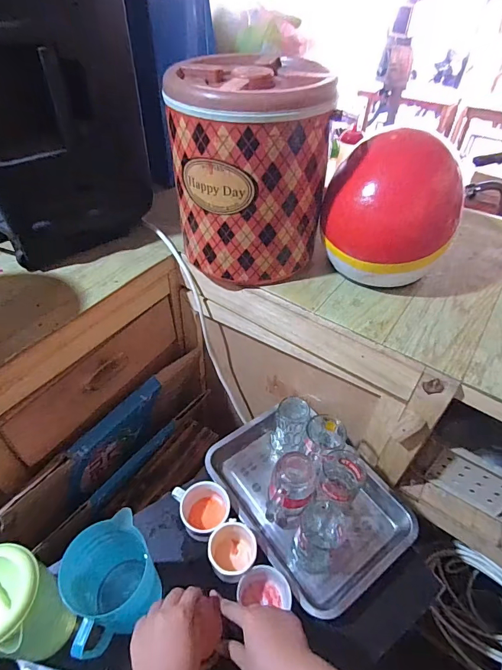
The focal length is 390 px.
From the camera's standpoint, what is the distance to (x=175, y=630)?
44.0cm

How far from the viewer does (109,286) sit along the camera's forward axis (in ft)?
2.367

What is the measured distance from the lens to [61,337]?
0.669 m

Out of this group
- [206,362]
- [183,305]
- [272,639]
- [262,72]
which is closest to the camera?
[272,639]

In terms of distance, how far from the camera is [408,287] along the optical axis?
730mm

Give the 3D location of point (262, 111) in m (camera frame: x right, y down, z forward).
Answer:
(0.016, -0.311, 0.540)

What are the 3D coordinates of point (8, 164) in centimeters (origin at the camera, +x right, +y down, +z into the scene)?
(-39.8, -27.9, 62.2)

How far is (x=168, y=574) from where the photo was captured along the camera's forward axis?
66.7cm

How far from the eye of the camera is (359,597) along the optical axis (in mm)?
622

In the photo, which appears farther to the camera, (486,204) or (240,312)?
(486,204)

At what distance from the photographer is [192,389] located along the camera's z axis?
39.78 inches

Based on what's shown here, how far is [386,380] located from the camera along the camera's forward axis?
2.155 ft

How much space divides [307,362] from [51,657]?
627mm

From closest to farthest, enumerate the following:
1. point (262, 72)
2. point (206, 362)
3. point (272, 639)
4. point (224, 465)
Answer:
point (272, 639) < point (262, 72) < point (224, 465) < point (206, 362)

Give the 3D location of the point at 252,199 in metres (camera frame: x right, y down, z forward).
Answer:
(0.002, -0.213, 0.610)

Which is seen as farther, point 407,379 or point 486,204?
point 486,204

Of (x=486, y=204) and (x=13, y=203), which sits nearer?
(x=13, y=203)

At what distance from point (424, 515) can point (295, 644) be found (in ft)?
1.510

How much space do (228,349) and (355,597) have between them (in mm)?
534

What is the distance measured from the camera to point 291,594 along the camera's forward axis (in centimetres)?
60.2

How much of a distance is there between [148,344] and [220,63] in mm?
550

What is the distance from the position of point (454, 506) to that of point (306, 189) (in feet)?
2.184

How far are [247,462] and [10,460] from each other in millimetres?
437
